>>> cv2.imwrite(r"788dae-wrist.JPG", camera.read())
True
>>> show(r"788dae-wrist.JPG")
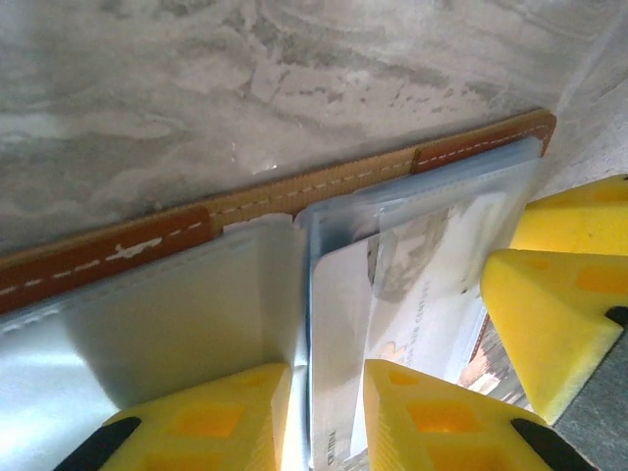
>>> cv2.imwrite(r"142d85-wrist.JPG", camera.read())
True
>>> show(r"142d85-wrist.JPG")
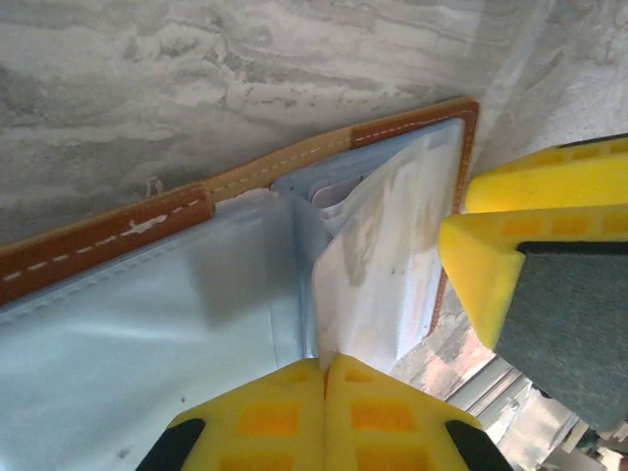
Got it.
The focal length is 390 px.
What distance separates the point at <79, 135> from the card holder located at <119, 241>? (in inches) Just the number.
0.8

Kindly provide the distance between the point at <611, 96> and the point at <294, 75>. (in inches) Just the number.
7.7

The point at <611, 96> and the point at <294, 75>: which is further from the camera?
point at <611, 96>

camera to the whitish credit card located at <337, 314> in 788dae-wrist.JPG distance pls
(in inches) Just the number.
3.3

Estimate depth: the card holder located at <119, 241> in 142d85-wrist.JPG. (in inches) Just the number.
2.9

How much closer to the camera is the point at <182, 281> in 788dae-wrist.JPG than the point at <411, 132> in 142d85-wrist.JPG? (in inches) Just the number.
2.0

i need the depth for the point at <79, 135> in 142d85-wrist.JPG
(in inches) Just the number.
2.6

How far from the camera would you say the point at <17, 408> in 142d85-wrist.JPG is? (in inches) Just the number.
2.9

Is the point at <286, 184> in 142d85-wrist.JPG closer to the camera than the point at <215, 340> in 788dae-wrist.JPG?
no

